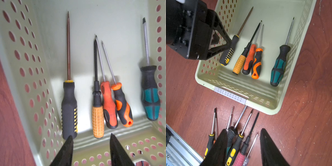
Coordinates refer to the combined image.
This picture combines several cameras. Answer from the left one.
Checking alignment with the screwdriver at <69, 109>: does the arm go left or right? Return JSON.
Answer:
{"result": "left"}
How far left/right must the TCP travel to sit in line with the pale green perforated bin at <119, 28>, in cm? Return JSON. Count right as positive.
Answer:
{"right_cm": 4.8}
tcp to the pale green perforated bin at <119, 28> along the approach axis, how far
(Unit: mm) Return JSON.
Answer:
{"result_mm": 117}
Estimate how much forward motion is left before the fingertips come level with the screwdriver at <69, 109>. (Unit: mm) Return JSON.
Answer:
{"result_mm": 55}
